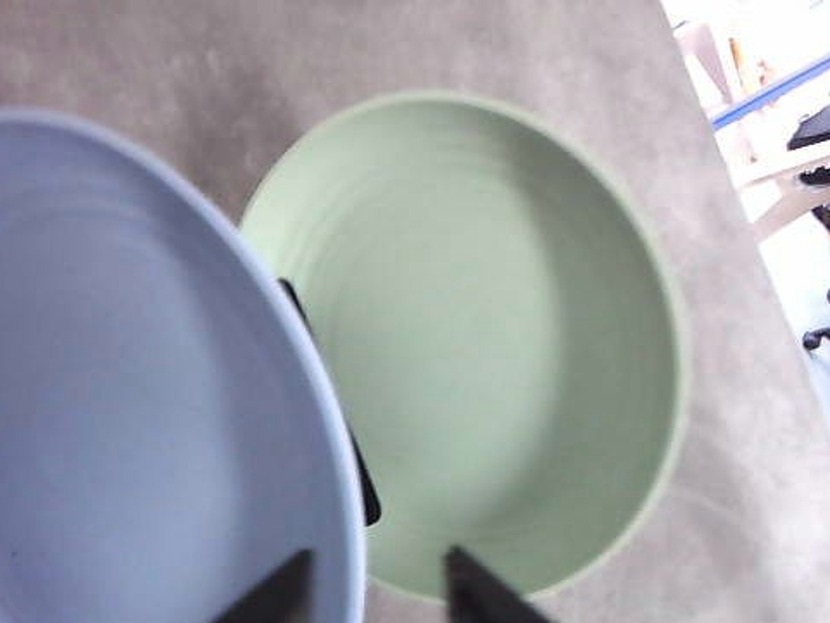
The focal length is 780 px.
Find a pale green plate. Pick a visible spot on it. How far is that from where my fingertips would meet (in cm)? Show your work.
Where the fingertips would meet: at (386, 603), depth ≈ 12.3 cm
Pale green plate: at (492, 302), depth ≈ 30.1 cm
Ahead = object depth − fingertip depth = 30.1 − 12.3 = 17.8 cm
Right of the fingertips ≈ 4.2 cm
Down from the fingertips ≈ -7.3 cm
Straight-line distance = √(ahead² + right² + down²) = √(17.8² + 4.2² + (-7.3)²) = 19.7 cm
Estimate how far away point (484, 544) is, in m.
0.304
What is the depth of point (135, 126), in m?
0.365
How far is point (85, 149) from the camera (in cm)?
18.2
